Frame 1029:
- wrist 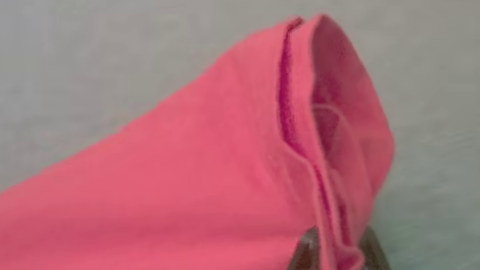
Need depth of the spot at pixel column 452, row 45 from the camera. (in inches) 7.6
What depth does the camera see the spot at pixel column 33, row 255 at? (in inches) 6.3
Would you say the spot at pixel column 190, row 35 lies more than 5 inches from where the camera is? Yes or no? Yes.
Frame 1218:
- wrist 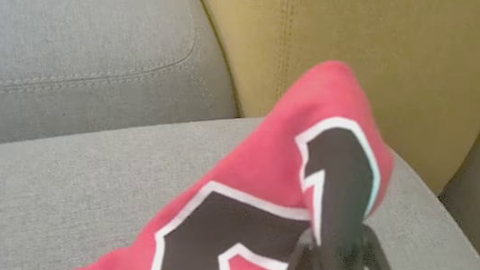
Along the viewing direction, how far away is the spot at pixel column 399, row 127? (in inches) 18.5
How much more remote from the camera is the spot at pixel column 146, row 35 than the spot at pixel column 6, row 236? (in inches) 9.0
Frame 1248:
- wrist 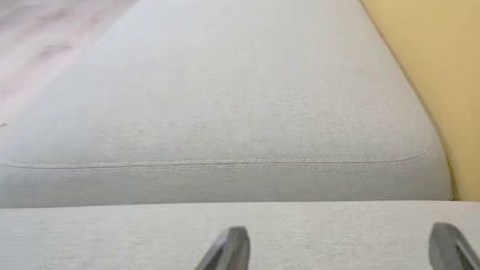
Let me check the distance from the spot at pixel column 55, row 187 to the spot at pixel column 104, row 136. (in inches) 3.0
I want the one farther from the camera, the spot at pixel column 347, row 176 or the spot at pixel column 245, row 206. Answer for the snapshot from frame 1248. spot at pixel column 347, row 176
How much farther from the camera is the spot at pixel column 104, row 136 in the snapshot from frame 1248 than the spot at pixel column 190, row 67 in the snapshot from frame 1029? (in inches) 13.1
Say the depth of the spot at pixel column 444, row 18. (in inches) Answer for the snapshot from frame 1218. 15.5
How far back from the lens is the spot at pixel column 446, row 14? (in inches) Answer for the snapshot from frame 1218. 15.5
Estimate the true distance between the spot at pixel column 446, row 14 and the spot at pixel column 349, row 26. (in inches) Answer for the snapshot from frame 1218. 3.5
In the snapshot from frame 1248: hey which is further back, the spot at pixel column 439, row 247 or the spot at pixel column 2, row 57 spot at pixel column 2, row 57
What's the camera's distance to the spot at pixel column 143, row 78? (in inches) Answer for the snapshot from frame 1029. 8.6
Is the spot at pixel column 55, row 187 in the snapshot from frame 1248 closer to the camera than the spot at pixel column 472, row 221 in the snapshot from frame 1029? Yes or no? No.
